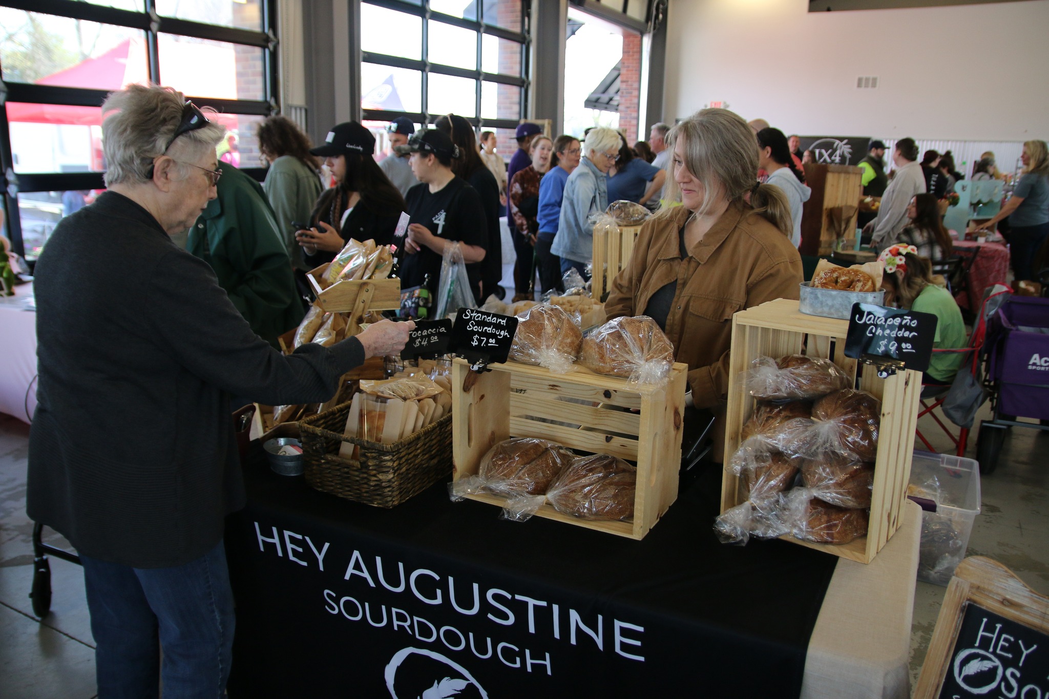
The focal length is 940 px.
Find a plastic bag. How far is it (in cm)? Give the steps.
Position in the image: (793, 377)
Opposite edges: (743, 378), (847, 376)
Apparent span = sqrt((847 - 743)^2 + (378 - 376)^2) = 104 px
True span ≈ 21.5 cm
Distance from the camera = focal length * true span / apparent span = 940 * 21.5 / 104 = 194.3 cm
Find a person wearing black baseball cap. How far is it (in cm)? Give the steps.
Position in the image: (441, 215)
Opposite edges: (434, 129), (434, 295)
Apparent span = 295 - 129 = 166 px
True span ≈ 67.8 cm
Distance from the camera = focal length * true span / apparent span = 940 * 67.8 / 166 = 383.9 cm
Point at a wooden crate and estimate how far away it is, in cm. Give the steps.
Position in the image: (830, 345)
Opposite edges: (754, 307), (901, 521)
Apparent span = sqrt((901 - 754)^2 + (521 - 307)^2) = 260 px
True span ≈ 53.2 cm
Distance from the camera = focal length * true span / apparent span = 940 * 53.2 / 260 = 192.3 cm
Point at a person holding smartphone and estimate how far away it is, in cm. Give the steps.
Position in the image: (351, 197)
Opposite edges: (330, 261), (364, 128)
Apparent span = sqrt((364 - 330)^2 + (261 - 128)^2) = 137 px
True span ≈ 53.5 cm
Distance from the camera = focal length * true span / apparent span = 940 * 53.5 / 137 = 367.1 cm
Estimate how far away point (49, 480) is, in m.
1.929
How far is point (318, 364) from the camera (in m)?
1.952
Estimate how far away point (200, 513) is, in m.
1.895
